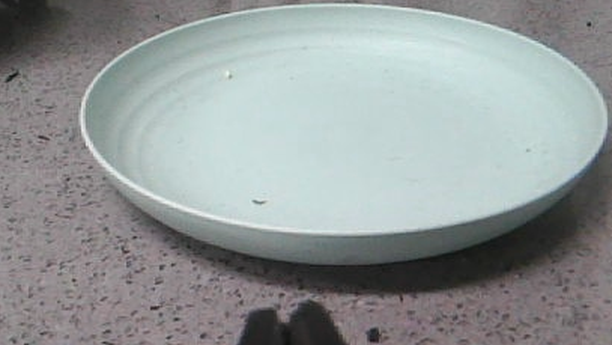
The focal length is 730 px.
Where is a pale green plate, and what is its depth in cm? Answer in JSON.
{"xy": [310, 133], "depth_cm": 31.0}
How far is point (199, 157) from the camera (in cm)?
29.5
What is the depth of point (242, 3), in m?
0.473
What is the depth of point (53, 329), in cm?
21.7
